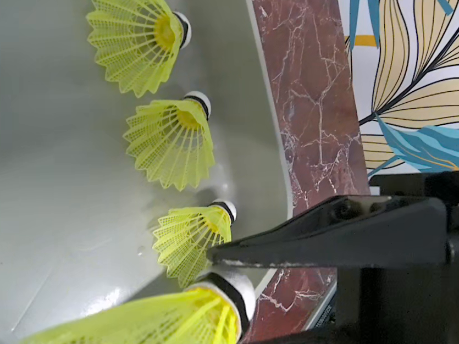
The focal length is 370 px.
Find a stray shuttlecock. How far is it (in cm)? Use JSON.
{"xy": [169, 134], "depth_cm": 28.1}
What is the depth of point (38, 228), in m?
0.219
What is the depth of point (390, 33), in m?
0.597
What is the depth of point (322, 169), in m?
0.518
